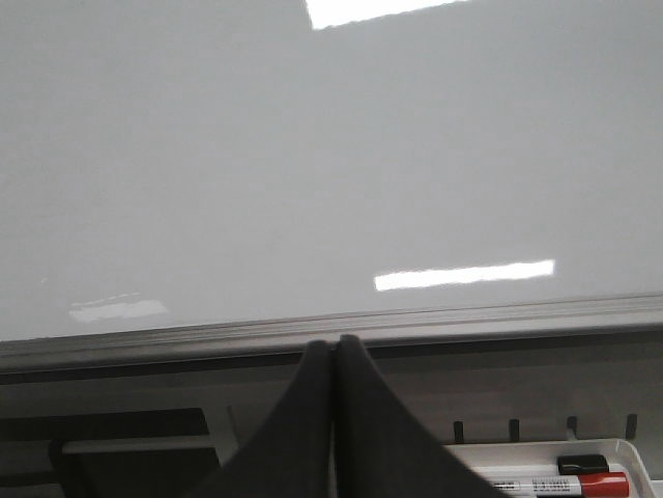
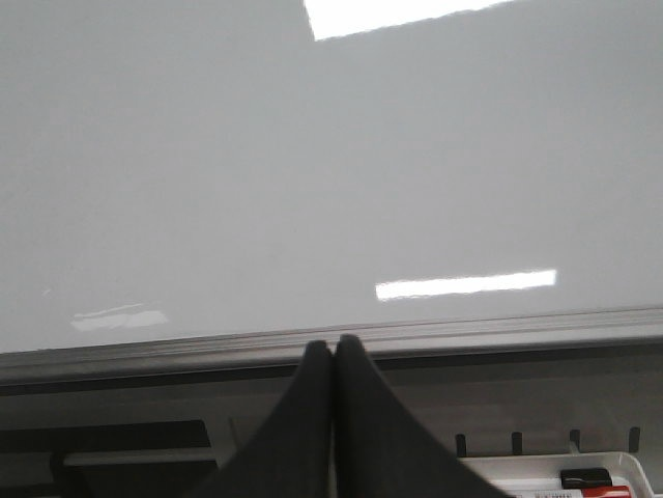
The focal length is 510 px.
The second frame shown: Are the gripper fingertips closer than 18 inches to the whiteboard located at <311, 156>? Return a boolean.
true
